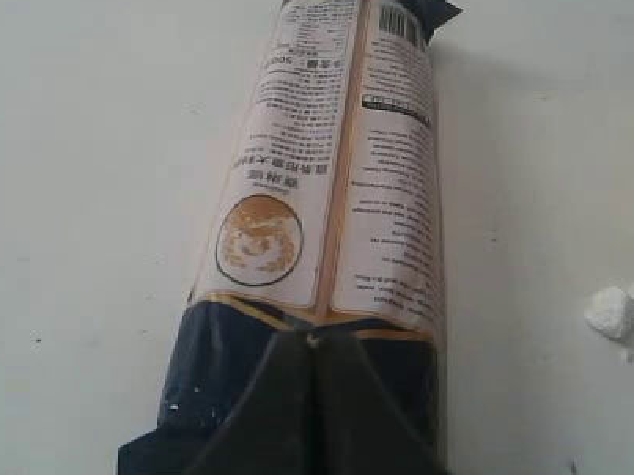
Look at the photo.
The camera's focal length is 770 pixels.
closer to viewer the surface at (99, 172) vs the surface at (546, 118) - The surface at (99, 172)
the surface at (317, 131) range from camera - 31.6 centimetres
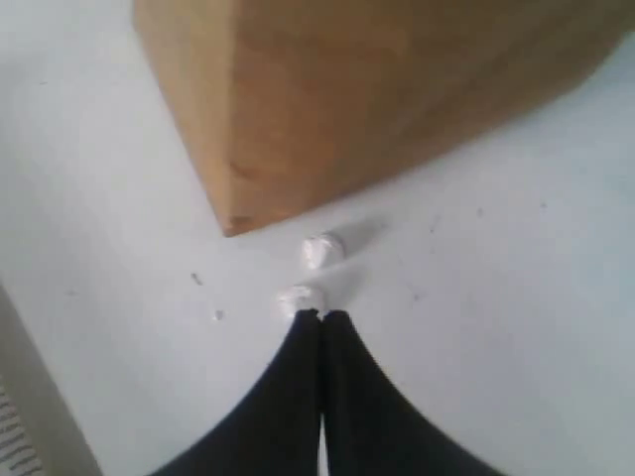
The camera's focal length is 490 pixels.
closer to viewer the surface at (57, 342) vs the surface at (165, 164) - The surface at (57, 342)
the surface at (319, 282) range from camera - 24.2 centimetres
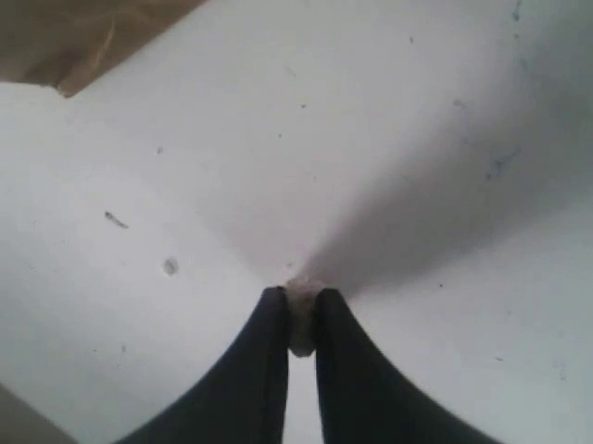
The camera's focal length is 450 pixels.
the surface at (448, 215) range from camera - 12.3 centimetres
